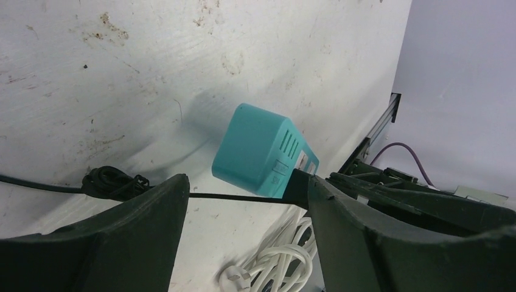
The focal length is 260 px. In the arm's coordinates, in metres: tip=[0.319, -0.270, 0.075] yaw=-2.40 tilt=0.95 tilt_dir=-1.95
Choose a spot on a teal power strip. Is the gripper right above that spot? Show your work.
Teal power strip: pixel (264, 149)
Going straight down, the gripper lands at: (247, 179)
Error right in the image: about 0.012 m
Error up in the image: about 0.016 m
Image right, in the arm's axes = (cos(yaw), sin(yaw)) = (cos(-2.40), sin(-2.40)) = (-0.737, -0.675)
Image up, in the arm's axes = (-sin(yaw), cos(yaw)) = (0.675, -0.737)
Move = error right * image right + error up * image up = 0.012 * (-0.737, -0.675) + 0.016 * (0.675, -0.737) = (0.002, -0.020) m
Goal = tip + move = (0.319, -0.270) + (0.002, -0.020) = (0.321, -0.290) m
Distance to move = sqrt(0.002^2 + (-0.020)^2) = 0.02010 m
Lined up (within 0.02 m)? 0.02010 >= 0.02, so no
